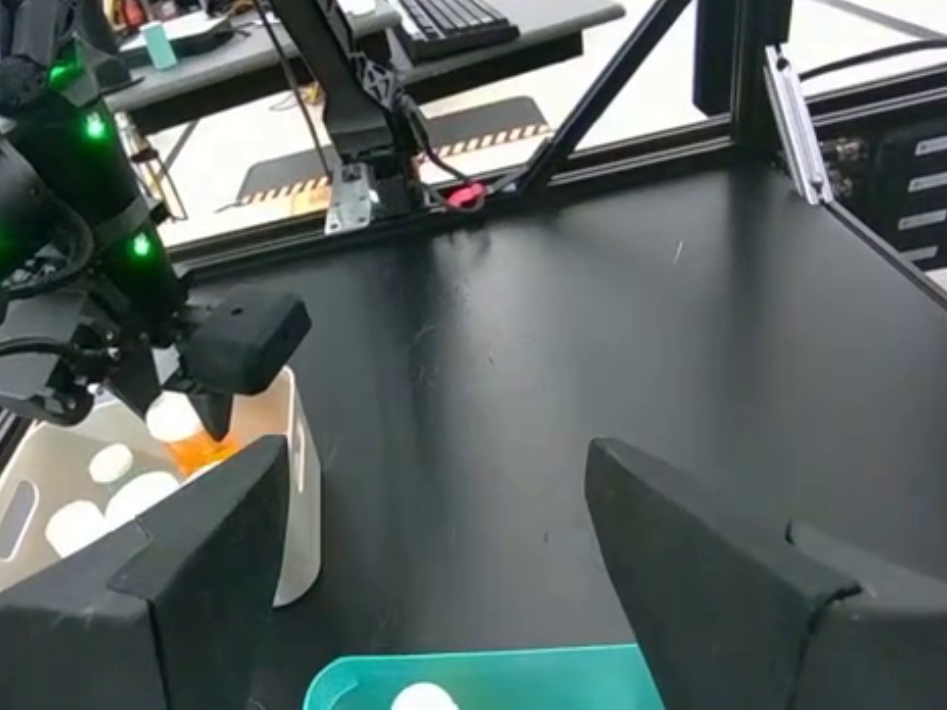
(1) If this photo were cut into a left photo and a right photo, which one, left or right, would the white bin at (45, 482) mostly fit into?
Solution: left
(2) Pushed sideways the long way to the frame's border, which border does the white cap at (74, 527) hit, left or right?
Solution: right
